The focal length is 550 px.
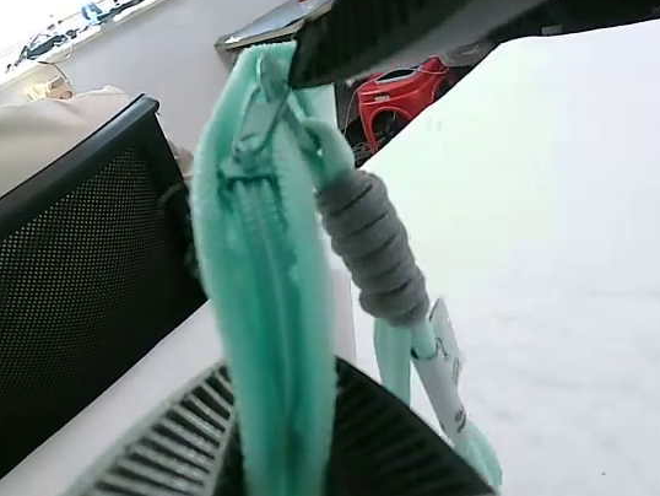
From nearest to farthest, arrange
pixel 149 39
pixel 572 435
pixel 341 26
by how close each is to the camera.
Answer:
1. pixel 341 26
2. pixel 572 435
3. pixel 149 39

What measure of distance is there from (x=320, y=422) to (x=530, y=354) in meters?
0.213

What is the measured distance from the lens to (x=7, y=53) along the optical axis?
2.278 metres

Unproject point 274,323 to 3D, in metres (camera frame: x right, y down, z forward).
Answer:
(-0.010, 0.013, 0.099)

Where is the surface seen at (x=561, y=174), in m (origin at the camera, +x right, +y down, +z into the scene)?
(0.158, -0.050, 0.385)

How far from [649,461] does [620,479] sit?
1.3cm

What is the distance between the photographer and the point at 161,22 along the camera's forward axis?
243.1 cm

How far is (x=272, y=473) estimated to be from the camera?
9.7 cm

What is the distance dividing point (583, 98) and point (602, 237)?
0.178 m

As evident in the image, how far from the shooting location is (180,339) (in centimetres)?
45.9

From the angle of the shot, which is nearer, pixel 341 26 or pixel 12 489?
pixel 341 26

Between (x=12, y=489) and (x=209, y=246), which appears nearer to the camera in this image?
(x=209, y=246)

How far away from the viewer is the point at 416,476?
3.43 inches

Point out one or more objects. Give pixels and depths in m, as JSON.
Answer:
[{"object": "mint-green fabric zip pouch", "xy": [269, 313], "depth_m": 0.099}]

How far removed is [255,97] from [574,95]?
0.422m

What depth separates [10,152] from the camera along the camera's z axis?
464 millimetres

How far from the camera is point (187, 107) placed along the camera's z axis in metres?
2.597

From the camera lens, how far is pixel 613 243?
1.029 ft
